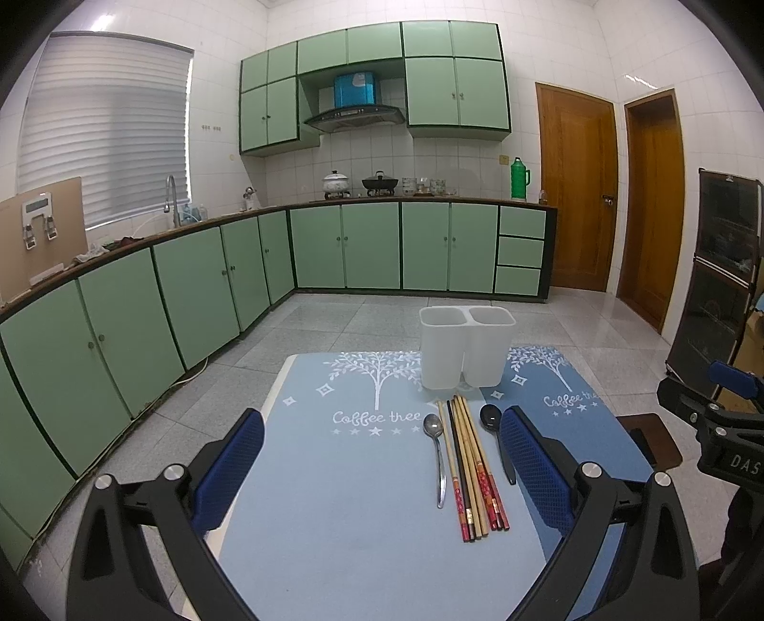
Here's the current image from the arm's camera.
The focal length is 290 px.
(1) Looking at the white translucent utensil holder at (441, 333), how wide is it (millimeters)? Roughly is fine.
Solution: about 69mm
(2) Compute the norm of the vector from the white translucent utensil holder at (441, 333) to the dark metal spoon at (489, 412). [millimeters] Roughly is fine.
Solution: about 139mm
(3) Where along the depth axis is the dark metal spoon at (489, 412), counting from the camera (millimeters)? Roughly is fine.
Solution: about 395mm
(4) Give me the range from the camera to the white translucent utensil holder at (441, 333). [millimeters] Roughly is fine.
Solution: about 425mm
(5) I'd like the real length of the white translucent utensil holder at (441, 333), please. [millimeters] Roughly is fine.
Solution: about 138mm
